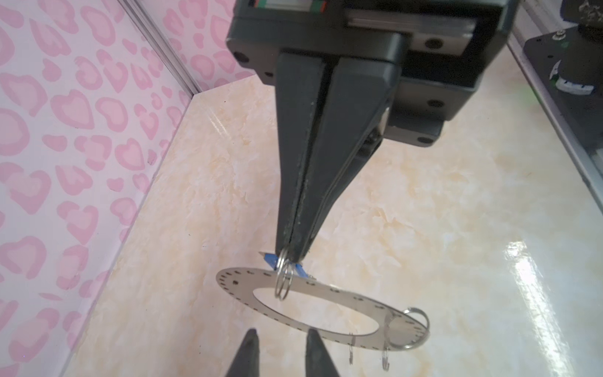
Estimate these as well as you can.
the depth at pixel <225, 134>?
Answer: That's 569 mm.
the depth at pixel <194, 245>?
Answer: That's 421 mm.
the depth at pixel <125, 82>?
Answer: That's 570 mm.
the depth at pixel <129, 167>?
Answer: That's 554 mm.
